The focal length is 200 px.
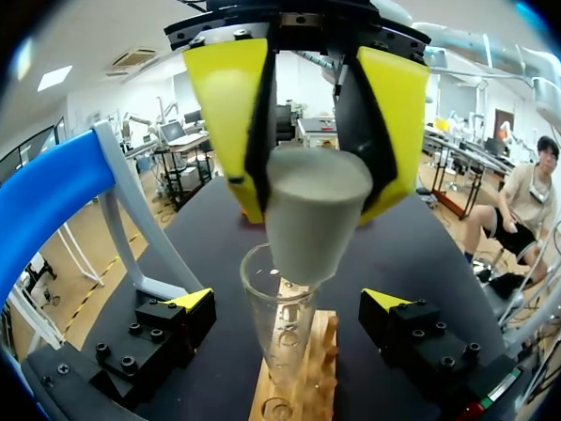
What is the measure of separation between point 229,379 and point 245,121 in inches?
9.80

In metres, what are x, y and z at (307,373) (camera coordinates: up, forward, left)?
(-0.170, 0.156, -0.027)

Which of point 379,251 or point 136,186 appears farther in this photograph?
point 379,251

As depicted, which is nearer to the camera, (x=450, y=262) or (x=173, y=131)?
(x=450, y=262)

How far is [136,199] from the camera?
17.0 cm

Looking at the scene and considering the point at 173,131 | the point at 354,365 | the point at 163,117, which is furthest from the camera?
the point at 163,117

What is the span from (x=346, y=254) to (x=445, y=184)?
10.938 ft

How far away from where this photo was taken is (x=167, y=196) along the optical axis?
97.61 inches

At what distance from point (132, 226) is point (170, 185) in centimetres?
72.7

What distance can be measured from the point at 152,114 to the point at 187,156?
9.403ft

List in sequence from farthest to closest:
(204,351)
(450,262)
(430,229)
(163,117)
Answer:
(163,117), (430,229), (450,262), (204,351)

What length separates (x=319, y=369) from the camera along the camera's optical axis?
15.8 cm

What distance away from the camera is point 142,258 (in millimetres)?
344

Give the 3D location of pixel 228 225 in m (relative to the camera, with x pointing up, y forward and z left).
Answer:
(-0.032, 0.435, 0.115)

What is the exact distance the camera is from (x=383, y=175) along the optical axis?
0.236 ft

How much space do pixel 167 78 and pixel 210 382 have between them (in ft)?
22.657

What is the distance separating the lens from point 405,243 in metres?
0.338

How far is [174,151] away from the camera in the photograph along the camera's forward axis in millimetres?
1587

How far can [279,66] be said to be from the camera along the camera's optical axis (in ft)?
13.346

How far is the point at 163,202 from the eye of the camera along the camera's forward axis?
235.1cm

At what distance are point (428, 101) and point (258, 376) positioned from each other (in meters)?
2.449

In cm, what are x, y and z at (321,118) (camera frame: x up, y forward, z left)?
(126.2, 249.4, -55.7)

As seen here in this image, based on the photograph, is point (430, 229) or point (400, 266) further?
point (430, 229)
